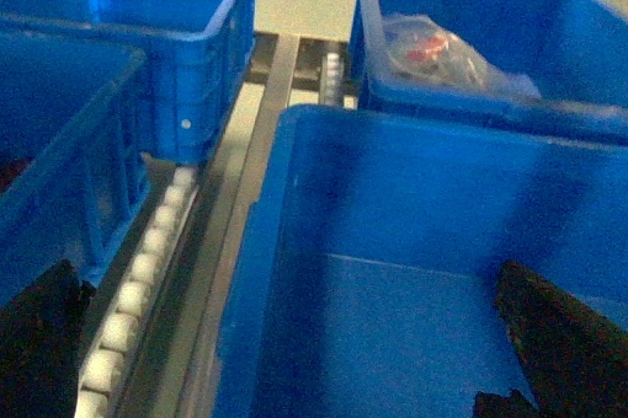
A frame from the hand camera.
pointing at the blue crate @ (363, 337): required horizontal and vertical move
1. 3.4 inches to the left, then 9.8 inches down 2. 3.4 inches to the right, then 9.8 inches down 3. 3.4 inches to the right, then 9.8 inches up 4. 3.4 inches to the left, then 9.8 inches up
2
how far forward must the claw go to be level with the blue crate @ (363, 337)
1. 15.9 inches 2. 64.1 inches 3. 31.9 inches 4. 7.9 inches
4
